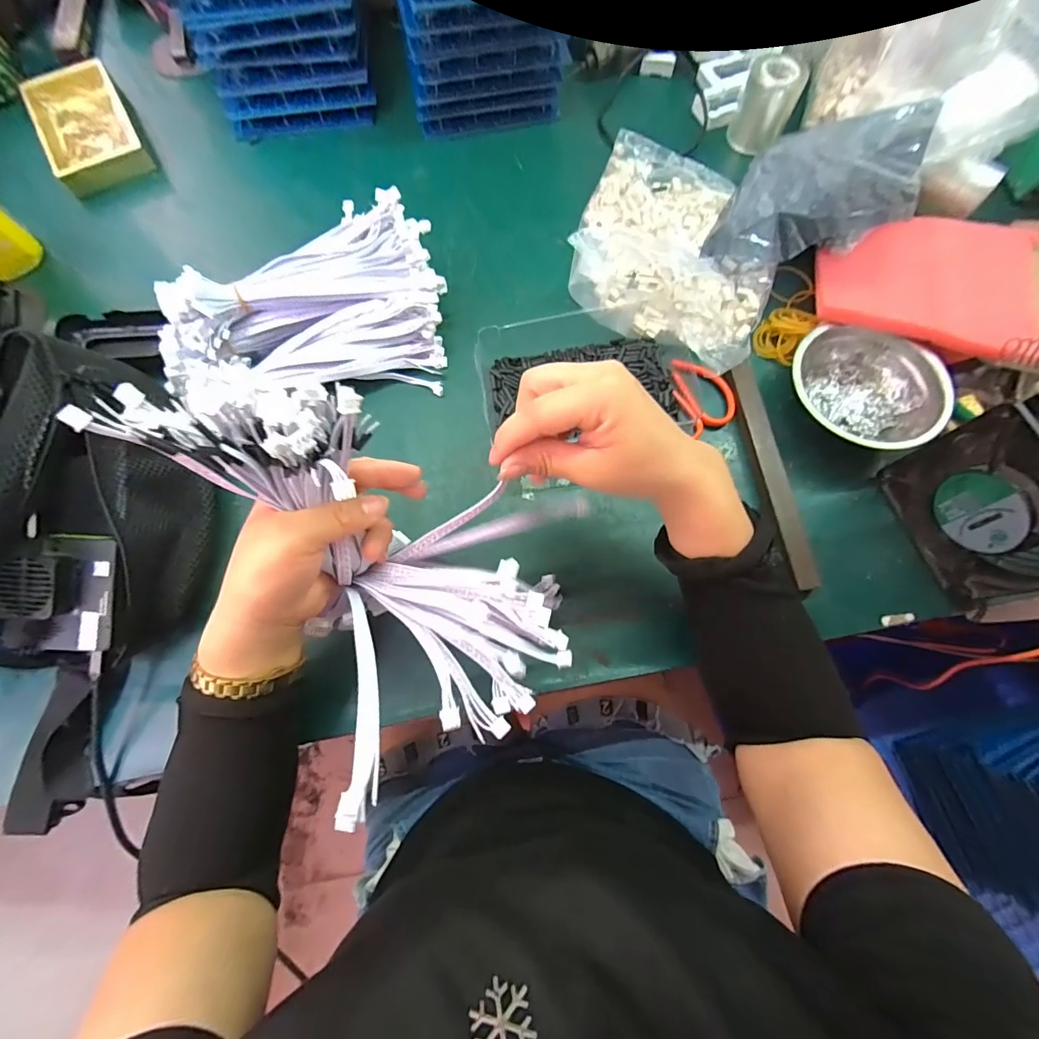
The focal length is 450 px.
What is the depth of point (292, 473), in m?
0.206
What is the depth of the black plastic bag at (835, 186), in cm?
43.1
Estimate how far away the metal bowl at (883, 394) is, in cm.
40.3
